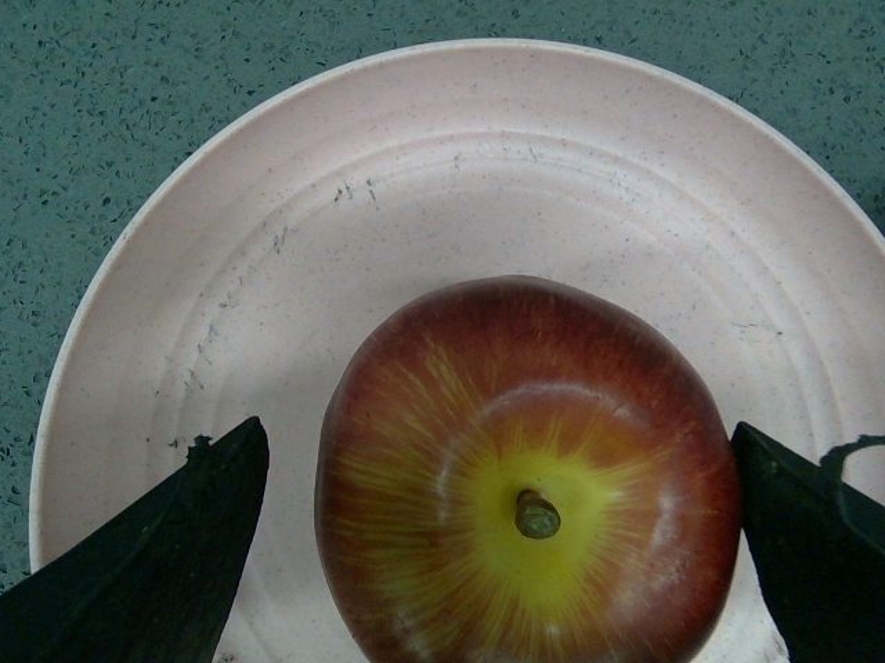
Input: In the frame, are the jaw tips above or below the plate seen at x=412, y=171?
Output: below
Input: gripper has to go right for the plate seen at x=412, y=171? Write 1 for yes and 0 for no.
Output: 0
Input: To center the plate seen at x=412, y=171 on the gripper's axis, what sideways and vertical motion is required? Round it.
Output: 2 centimeters left, 3 centimeters up
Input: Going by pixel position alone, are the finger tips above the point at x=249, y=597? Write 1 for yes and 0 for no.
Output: 1
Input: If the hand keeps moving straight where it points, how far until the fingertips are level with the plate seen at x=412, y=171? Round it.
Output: 9 centimeters
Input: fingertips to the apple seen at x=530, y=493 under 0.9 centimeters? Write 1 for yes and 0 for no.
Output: 0
